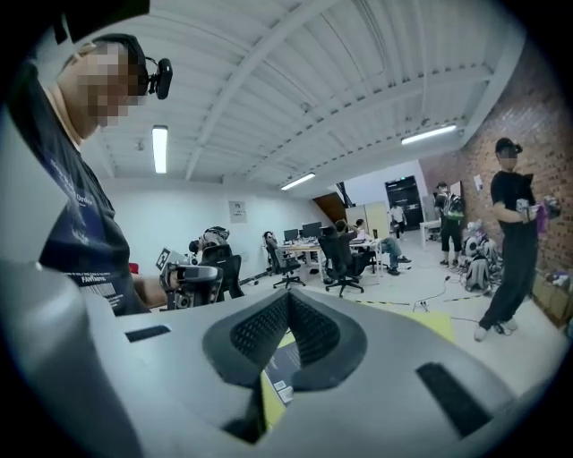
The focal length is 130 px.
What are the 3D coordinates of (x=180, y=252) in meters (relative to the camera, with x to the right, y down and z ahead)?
(-2.326, 0.575, 2.453)

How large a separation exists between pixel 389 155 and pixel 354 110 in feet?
6.867

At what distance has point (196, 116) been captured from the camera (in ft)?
4.577

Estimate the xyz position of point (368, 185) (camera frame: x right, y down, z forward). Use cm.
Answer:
(447.6, -226.8, 680.0)

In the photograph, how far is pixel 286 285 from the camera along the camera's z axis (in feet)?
8.682

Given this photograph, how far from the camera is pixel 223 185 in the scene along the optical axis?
334.6 cm

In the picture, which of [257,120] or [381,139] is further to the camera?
[381,139]

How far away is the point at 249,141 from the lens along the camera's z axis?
2294 mm

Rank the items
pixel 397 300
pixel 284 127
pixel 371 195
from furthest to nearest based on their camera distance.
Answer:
pixel 371 195
pixel 284 127
pixel 397 300

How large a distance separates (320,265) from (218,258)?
2.031 meters

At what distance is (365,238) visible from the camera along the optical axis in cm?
237.7

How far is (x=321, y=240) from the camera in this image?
206.3 cm

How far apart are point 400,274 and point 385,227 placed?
137.09 inches

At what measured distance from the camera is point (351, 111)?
5.182 feet

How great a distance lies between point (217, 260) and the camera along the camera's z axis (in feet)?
4.426

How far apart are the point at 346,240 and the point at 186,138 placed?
306.3 cm

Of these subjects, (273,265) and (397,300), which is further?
(273,265)
